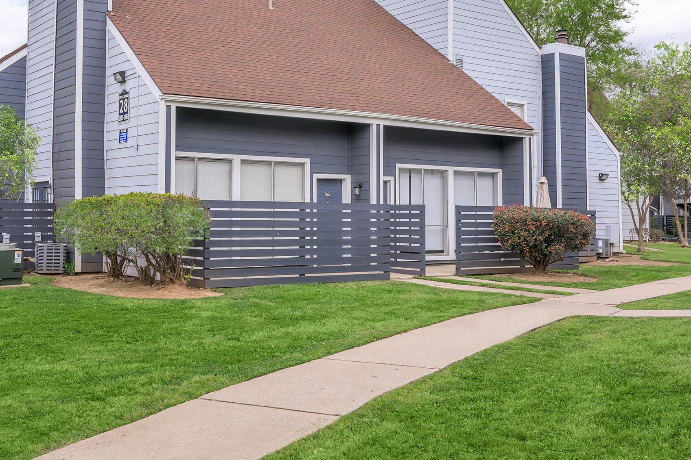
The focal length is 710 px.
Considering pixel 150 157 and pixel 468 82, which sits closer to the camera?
pixel 150 157

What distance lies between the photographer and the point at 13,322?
8398 mm

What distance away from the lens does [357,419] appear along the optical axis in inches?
194

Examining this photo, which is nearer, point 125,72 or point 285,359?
point 285,359

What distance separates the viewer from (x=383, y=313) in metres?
9.61

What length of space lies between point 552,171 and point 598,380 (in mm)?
15928

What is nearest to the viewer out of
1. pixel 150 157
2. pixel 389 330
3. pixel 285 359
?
pixel 285 359

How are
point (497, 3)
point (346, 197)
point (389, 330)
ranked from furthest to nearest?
point (497, 3)
point (346, 197)
point (389, 330)

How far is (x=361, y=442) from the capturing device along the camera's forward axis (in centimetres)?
444

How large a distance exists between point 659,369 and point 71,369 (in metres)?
5.09

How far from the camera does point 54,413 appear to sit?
5.16m

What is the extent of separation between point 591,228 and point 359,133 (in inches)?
216

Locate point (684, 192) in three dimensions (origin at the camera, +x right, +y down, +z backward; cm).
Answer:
(1536, -174, -3292)

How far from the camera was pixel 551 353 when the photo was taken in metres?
6.94

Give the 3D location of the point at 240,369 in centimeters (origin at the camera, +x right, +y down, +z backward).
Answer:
(-96, 126, -648)

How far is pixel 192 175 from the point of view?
1452 cm

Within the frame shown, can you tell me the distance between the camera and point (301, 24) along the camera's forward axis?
60.7 feet

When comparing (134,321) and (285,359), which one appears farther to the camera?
(134,321)

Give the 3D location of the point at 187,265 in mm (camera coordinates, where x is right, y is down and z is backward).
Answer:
(-2687, 610, -12058)

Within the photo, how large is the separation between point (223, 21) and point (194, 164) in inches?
168

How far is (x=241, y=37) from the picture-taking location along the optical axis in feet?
53.9

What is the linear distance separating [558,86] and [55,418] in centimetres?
1916

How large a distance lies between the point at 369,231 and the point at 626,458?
9.66 m
